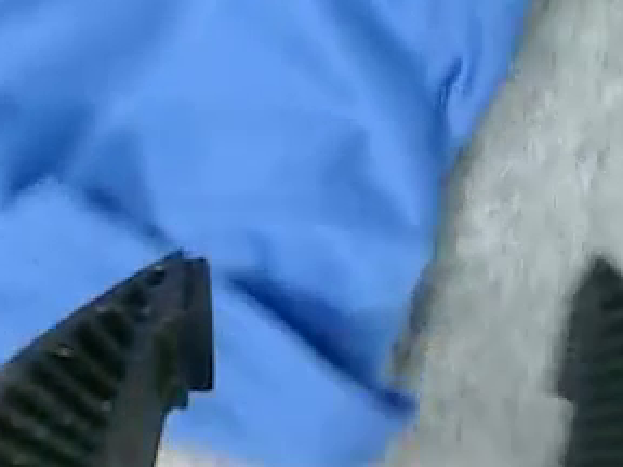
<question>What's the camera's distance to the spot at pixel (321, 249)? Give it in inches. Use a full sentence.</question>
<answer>The camera sees the spot at pixel (321, 249) at a depth of 9.5 in.</answer>
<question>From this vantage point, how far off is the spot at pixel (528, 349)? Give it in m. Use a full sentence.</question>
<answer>The z-distance from the camera to the spot at pixel (528, 349) is 0.256 m.</answer>
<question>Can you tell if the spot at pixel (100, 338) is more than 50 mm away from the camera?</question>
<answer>Yes.</answer>
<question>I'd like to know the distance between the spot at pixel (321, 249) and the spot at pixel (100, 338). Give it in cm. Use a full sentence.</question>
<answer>A straight line from the spot at pixel (321, 249) to the spot at pixel (100, 338) would be 13.3 cm long.</answer>
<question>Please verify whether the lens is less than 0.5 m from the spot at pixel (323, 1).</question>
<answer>Yes.</answer>
